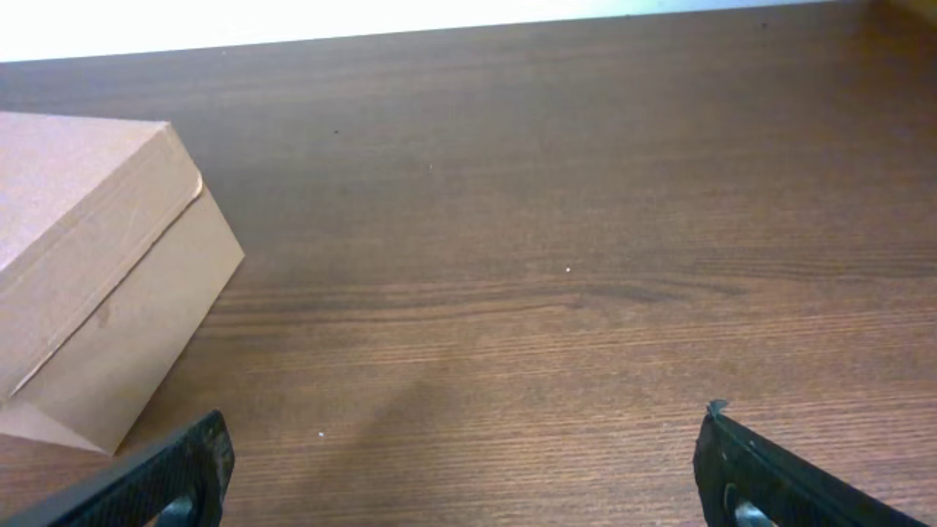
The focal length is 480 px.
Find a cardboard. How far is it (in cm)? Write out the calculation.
Pixel: (122, 255)
Edge pixels: (121, 122), (121, 441)
Span in the image = 441 − 122 = 319 px
Actual span ≈ 15.5 cm
Distance from the camera = focal length × actual span / span in the image = 480 × 15.5 / 319 = 23.3 cm
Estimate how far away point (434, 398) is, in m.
0.238
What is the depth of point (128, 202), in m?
0.215
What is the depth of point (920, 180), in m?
0.338
